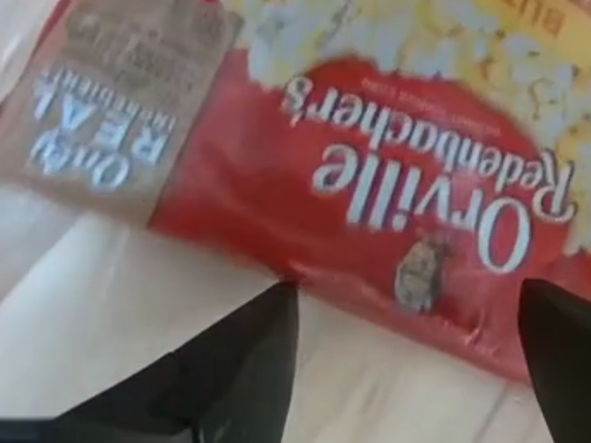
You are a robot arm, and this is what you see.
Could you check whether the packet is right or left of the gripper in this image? Left.
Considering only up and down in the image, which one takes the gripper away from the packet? Down.
